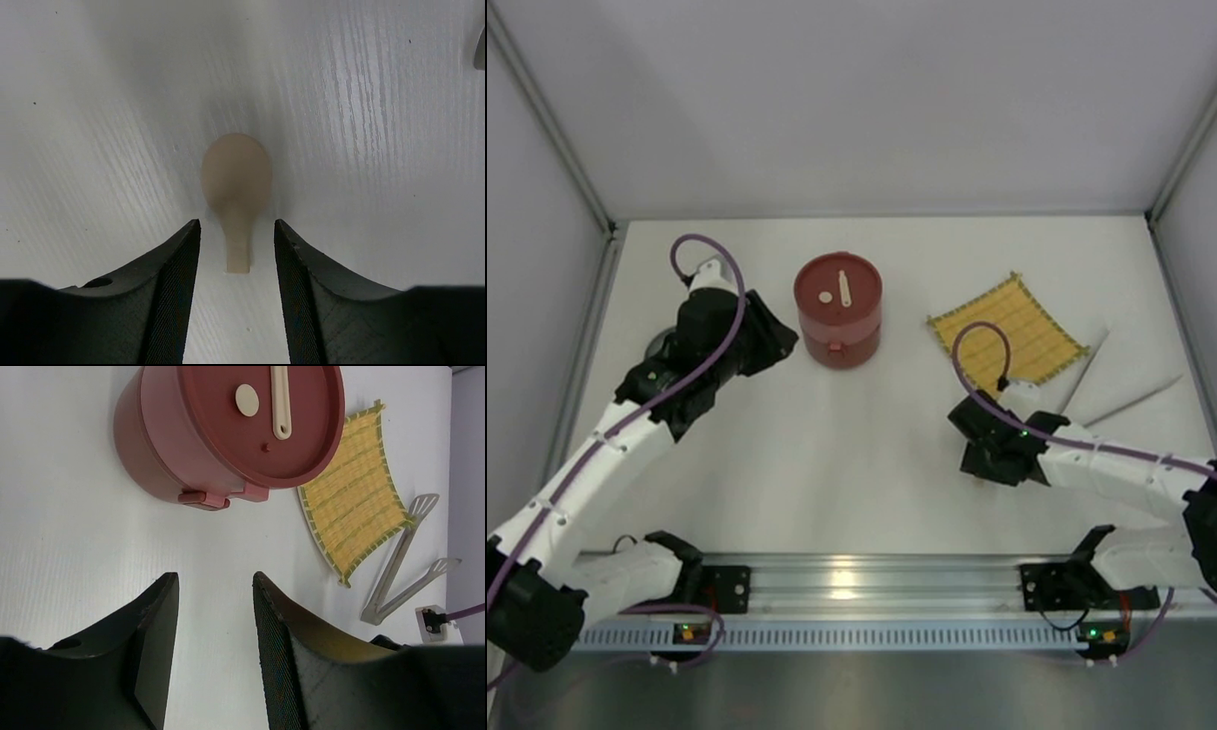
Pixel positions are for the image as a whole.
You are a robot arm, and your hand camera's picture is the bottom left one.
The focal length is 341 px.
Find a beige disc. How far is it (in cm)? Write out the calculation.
Pixel: (247, 399)
Opposite edges: (247, 384), (247, 417)
Size in pixels = 417 - 384 = 33 px
Actual size: about 2.1 cm
Depth = focal length * actual size / size in pixels = 341 * 2.1 / 33 = 21.7 cm
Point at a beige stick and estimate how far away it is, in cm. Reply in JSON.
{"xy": [280, 388], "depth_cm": 23.8}
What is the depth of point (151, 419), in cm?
24.0
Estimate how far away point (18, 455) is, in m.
0.295
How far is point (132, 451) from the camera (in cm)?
30.1
